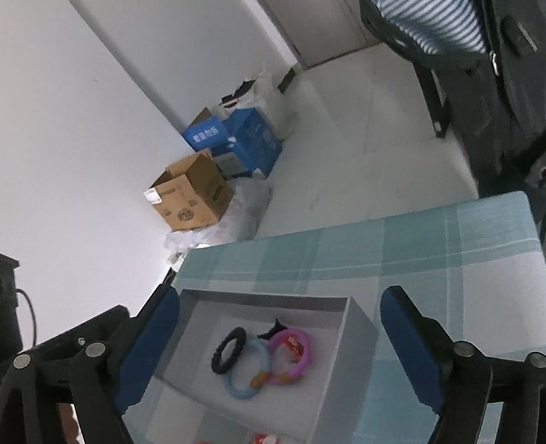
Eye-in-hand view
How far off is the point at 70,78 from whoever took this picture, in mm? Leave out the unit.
843
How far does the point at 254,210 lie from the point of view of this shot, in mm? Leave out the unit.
1128
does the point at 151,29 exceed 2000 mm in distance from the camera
No
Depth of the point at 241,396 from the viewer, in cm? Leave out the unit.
22.3
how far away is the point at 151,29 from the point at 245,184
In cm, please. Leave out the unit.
98.6
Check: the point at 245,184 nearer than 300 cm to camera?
Yes
